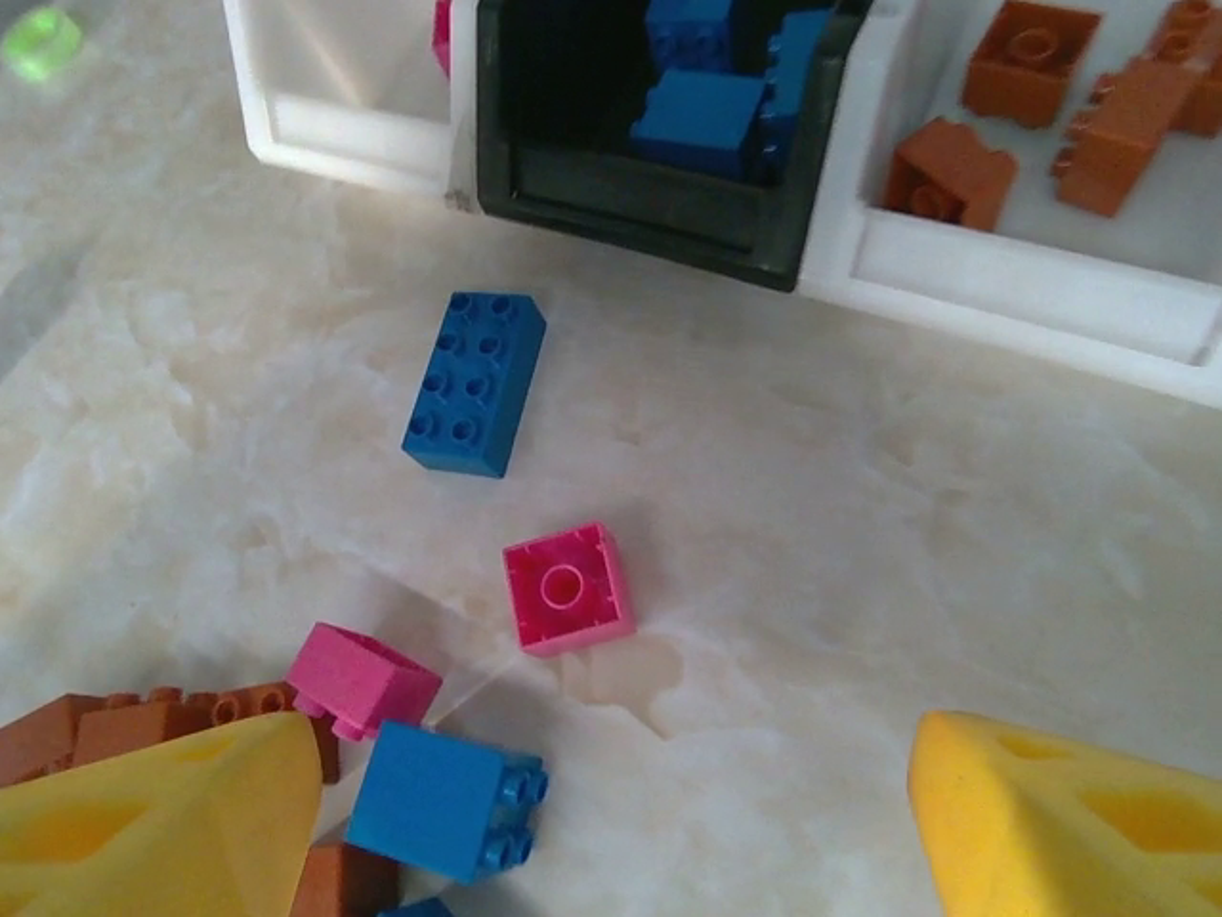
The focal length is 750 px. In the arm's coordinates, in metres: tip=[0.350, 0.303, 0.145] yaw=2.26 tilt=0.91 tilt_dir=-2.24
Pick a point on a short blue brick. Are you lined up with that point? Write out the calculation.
Short blue brick: at (464, 421)
Spot straight below the gripper: (735, 781)
Error right in the picture ~ -0.077 m
Error up in the picture ~ 0.110 m
Picture right, in the arm's axes = (cos(yaw), sin(yaw)) = (cos(2.26), sin(2.26)) = (-0.636, 0.772)
Picture up, in the arm's axes = (-sin(yaw), cos(yaw)) = (-0.772, -0.636)
Move = error right * picture right + error up * picture up = -0.077 * (-0.636, 0.772) + 0.110 * (-0.772, -0.636) = (-0.036, -0.129) m
Goal = tip + move = (0.350, 0.303) + (-0.036, -0.129) = (0.314, 0.174) m
Length of the move = sqrt((-0.036)**2 + (-0.129)**2) = 0.134 m
Lined up (within 0.02 m)? 0.134 >= 0.02, so no
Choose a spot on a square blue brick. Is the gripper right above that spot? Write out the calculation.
Square blue brick: at (697, 123)
Spot straight below the gripper: (735, 781)
Error right in the picture ~ 0.008 m (measured parallel to the ground, though from here the point appears left of the landing spot)
Error up in the picture ~ 0.207 m
Picture right, in the arm's axes = (cos(yaw), sin(yaw)) = (cos(2.26), sin(2.26)) = (-0.636, 0.772)
Picture up, in the arm's axes = (-sin(yaw), cos(yaw)) = (-0.772, -0.636)
Move = error right * picture right + error up * picture up = 0.008 * (-0.636, 0.772) + 0.207 * (-0.772, -0.636) = (-0.165, -0.125) m
Goal = tip + move = (0.350, 0.303) + (-0.165, -0.125) = (0.185, 0.178) m
Length of the move = sqrt((-0.165)**2 + (-0.125)**2) = 0.207 m
Lined up (within 0.02 m)? 0.207 >= 0.02, so no
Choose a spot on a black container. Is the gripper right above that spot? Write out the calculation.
Black container: at (566, 67)
Spot straight below the gripper: (735, 781)
Error right in the picture ~ -0.037 m
Error up in the picture ~ 0.241 m
Picture right, in the arm's axes = (cos(yaw), sin(yaw)) = (cos(2.26), sin(2.26)) = (-0.636, 0.772)
Picture up, in the arm's axes = (-sin(yaw), cos(yaw)) = (-0.772, -0.636)
Move = error right * picture right + error up * picture up = -0.037 * (-0.636, 0.772) + 0.241 * (-0.772, -0.636) = (-0.163, -0.182) m
Goal = tip + move = (0.350, 0.303) + (-0.163, -0.182) = (0.187, 0.121) m
Length of the move = sqrt((-0.163)**2 + (-0.182)**2) = 0.244 m
Lined up (within 0.02 m)? 0.244 >= 0.02, so no
